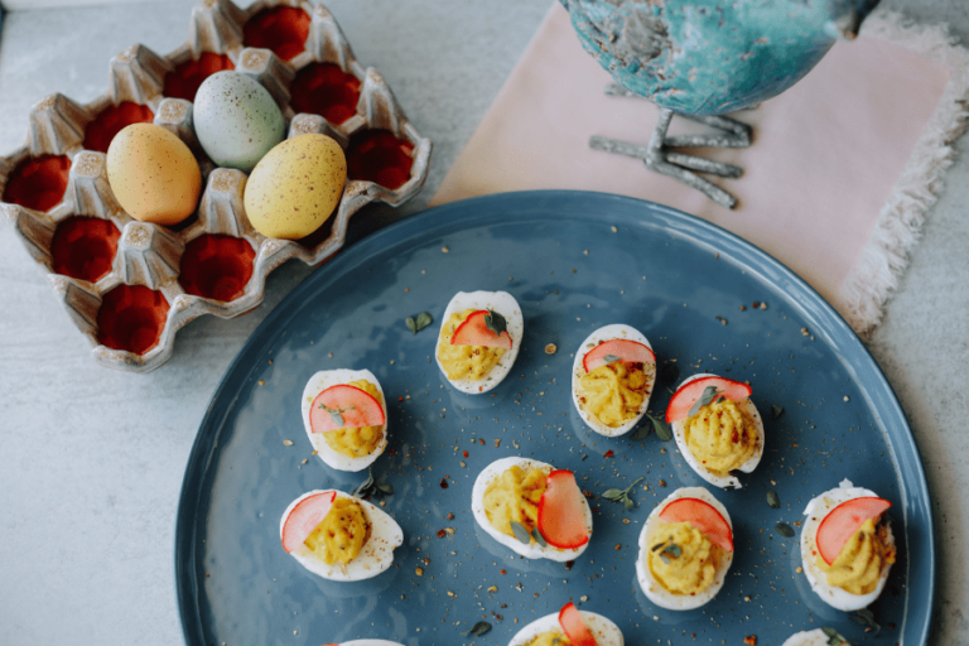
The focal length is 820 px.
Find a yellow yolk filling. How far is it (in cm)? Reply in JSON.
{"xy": [861, 560], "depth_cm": 34.3}
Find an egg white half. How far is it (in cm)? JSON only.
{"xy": [811, 549], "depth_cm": 35.9}
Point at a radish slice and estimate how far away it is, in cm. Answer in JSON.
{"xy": [697, 393], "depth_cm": 37.6}
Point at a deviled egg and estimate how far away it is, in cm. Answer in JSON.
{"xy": [847, 546], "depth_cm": 34.5}
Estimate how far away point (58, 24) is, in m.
0.50
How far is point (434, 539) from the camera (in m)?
0.38
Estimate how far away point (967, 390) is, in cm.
39.9
